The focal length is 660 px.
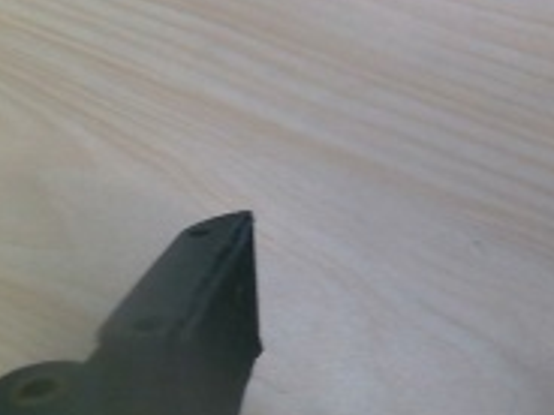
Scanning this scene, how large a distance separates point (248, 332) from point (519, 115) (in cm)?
10.4

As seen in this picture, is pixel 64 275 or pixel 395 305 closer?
pixel 395 305

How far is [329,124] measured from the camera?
0.175 meters

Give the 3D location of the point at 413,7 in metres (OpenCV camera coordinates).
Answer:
(0.041, -0.060, 0.191)

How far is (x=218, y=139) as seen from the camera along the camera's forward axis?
7.15 inches

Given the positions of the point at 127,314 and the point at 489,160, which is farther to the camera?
the point at 489,160

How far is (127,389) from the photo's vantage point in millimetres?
68

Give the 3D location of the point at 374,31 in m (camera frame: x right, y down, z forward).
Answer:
(0.029, -0.051, 0.190)

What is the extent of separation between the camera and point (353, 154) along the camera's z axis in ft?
0.552

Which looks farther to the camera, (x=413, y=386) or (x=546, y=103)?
(x=546, y=103)

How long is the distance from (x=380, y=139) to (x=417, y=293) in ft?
0.147

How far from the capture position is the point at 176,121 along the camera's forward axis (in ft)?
0.620

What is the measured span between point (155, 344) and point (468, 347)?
0.086 metres

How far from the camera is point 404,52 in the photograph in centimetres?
18.2

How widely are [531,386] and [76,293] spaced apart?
0.354ft

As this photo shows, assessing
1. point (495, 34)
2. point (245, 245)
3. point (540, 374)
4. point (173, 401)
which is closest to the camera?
point (173, 401)

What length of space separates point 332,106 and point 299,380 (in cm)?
7.6

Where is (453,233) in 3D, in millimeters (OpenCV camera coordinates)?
(41, 6, 149)

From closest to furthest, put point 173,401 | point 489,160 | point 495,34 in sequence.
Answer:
point 173,401
point 489,160
point 495,34

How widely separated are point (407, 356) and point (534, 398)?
0.027 metres

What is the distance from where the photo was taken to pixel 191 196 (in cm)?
17.4

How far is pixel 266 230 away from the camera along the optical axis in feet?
0.534

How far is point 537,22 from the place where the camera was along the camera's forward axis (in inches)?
6.97
